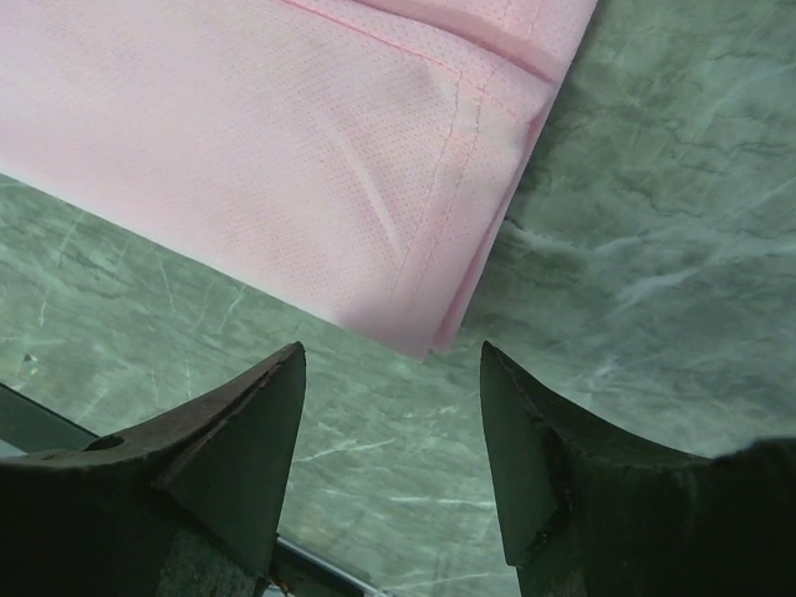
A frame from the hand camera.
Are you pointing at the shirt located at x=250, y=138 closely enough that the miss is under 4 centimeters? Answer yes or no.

no

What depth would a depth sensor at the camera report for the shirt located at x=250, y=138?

Depth: 13.8 centimeters.

